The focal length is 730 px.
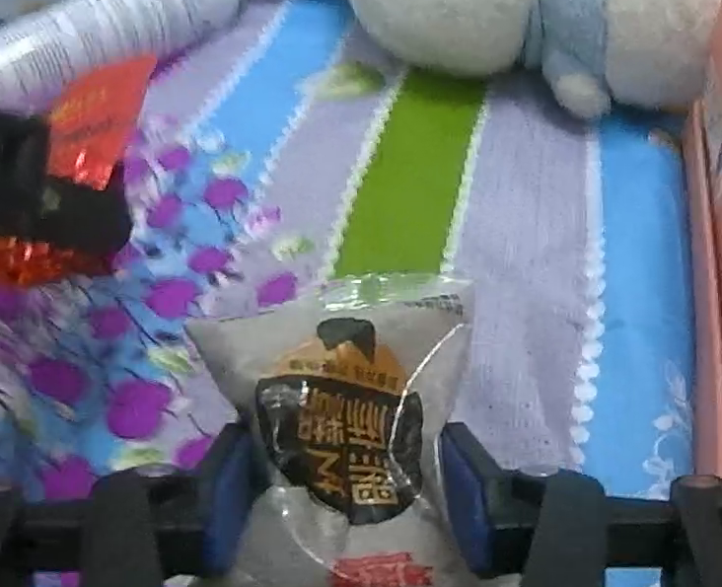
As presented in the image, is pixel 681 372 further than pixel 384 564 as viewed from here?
Yes

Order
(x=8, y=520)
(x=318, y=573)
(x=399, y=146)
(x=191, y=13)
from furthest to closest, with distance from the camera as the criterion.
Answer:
(x=191, y=13) → (x=399, y=146) → (x=318, y=573) → (x=8, y=520)

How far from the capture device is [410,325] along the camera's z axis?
136 millimetres

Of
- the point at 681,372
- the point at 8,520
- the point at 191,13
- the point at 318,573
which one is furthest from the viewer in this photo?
the point at 191,13

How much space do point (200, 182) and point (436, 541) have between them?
24.9 centimetres

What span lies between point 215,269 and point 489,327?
0.376 ft

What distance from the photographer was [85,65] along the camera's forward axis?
1.228 feet

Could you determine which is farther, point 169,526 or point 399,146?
point 399,146

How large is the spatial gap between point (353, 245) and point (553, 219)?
86mm

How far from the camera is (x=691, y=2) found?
0.303m

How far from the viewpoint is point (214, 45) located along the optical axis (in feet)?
1.415

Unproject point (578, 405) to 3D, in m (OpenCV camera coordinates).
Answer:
(0.073, 0.038, 0.235)

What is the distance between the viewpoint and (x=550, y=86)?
38.8cm

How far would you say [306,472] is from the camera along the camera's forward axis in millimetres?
123

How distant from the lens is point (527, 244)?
11.59 inches

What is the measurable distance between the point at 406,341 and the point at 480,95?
0.909ft

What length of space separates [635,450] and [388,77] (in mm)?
252

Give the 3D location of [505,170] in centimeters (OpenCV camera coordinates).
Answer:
(6.7, -5.7, 33.3)

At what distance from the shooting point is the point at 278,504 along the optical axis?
0.120 metres

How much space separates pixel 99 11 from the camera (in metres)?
0.378

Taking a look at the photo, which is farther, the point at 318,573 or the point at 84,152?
the point at 84,152

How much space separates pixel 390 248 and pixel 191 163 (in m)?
0.113

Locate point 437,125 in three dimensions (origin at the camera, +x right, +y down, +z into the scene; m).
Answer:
(0.038, -0.084, 0.359)
